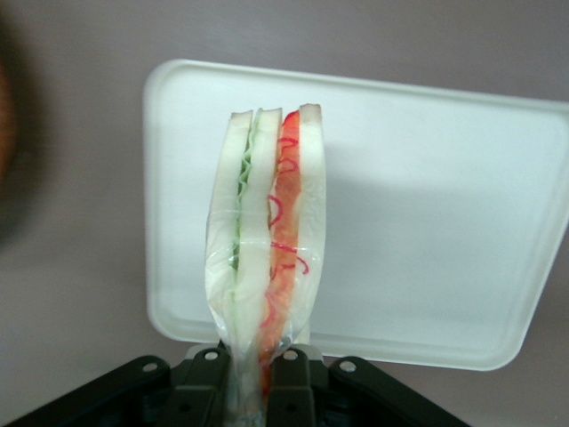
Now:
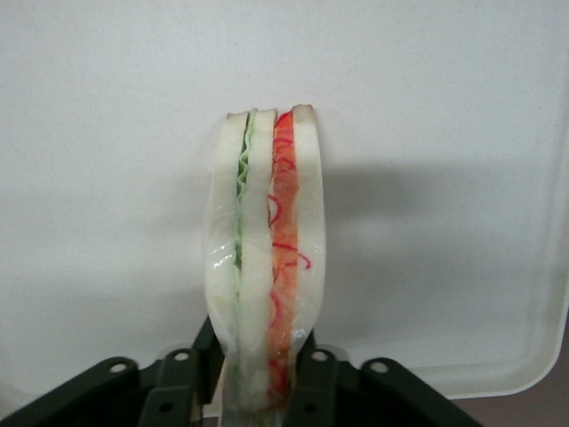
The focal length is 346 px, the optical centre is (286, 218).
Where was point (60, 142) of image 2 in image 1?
hidden
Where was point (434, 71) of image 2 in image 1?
[478, 167]
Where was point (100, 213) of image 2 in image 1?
hidden
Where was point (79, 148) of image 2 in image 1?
hidden
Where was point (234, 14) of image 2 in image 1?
[371, 116]
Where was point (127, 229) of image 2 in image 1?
hidden
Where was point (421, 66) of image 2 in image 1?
[472, 163]
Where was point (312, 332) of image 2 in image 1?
on the gripper
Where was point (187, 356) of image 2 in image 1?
on the gripper
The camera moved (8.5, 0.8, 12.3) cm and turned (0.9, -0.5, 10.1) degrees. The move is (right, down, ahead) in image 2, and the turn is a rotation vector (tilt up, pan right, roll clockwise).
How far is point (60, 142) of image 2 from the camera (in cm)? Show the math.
Same point in image 1: hidden, so can't triangulate
Estimated depth ≈ 18.6 cm
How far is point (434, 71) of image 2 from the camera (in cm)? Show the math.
Same point in image 1: (478, 167)
Lens distortion: small
Without the rotation = (478, 167) rotated by (-0.9, 0.5, -10.1) degrees = (470, 139)
Disparity in y = 139 − 71 = 68 px
Pixels from centre = 139 − 218 = -79 px
Depth = (focal length × move down − pixels from centre × move ahead) / disparity = (346 × 0.8 − (-79) × 12.3) / 68 = (276.8 − (-971.7)) / 68 = 1248.5 / 68 = 18.4 cm
